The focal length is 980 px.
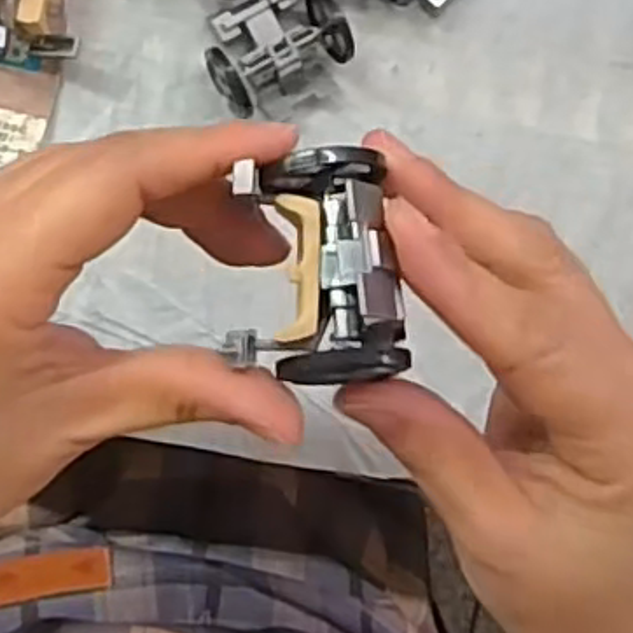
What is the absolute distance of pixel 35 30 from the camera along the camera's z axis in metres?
0.320

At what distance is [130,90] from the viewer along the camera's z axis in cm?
34.6

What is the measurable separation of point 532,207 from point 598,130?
39 millimetres

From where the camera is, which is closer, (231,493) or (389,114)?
(389,114)

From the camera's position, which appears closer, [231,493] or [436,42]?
[436,42]

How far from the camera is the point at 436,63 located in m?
0.369

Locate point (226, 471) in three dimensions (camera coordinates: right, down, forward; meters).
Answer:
(-0.043, 0.073, 0.471)

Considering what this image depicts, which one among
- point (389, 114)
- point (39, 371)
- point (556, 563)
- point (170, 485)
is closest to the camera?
point (39, 371)

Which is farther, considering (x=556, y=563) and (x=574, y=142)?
(x=574, y=142)

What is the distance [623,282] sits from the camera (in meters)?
0.388

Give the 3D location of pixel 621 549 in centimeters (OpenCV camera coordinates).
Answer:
(6.6, 5.0, 22.7)

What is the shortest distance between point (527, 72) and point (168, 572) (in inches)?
9.63

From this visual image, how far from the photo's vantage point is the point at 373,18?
0.363 m

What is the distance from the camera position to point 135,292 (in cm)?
35.3

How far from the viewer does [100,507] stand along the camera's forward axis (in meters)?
0.465

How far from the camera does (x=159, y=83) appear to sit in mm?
349

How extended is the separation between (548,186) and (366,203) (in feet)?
0.672

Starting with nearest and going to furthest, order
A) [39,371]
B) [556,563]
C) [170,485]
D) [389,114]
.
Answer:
[39,371], [556,563], [389,114], [170,485]

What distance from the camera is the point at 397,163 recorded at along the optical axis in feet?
0.716

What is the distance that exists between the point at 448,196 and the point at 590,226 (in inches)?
7.14

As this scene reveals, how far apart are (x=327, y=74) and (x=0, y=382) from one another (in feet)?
0.662

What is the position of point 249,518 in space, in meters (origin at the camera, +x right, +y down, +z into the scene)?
(-0.033, 0.095, 0.474)

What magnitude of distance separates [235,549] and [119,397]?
28.2 cm
